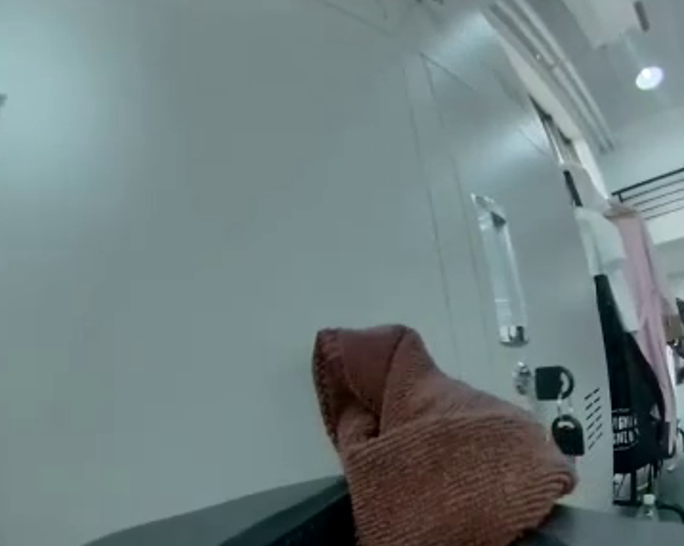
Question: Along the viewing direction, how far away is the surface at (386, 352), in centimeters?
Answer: Approx. 9.4 cm.

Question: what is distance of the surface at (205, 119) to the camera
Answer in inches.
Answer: Approx. 4.2 in.

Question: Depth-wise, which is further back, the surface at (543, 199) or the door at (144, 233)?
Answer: The surface at (543, 199).

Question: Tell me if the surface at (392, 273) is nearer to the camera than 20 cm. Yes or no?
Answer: Yes.

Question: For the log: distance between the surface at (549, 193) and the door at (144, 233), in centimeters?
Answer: Approx. 37.6 cm.

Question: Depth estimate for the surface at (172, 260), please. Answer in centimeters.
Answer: Approx. 8.5 cm.

